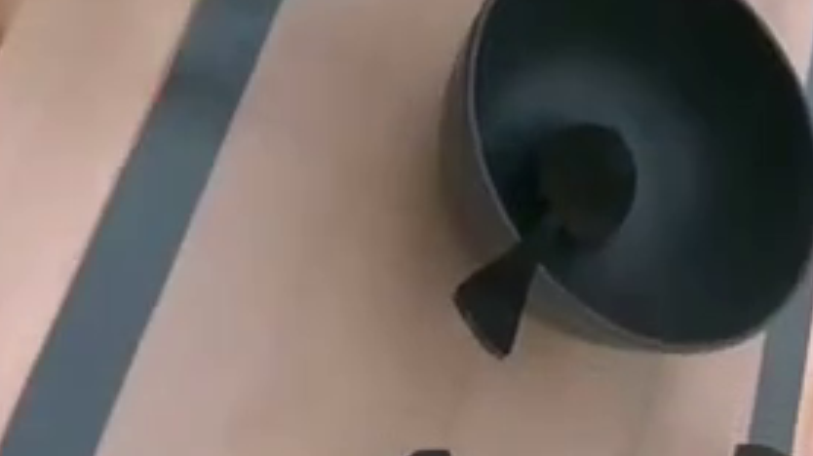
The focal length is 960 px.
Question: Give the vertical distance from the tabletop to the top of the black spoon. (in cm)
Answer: 5.0 cm.

